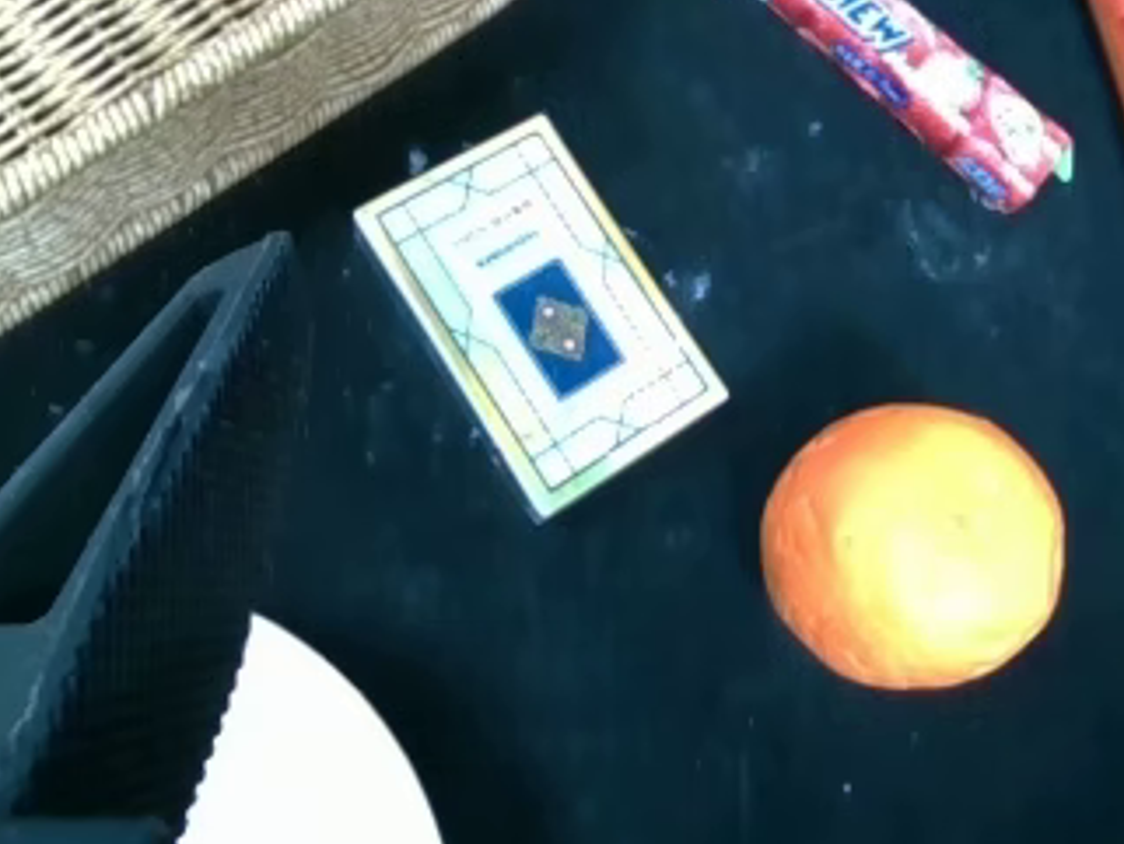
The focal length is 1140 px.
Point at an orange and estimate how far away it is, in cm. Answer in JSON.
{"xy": [915, 530], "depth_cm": 25.4}
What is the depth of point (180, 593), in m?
0.091
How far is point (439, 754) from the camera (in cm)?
28.2
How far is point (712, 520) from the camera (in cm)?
31.2
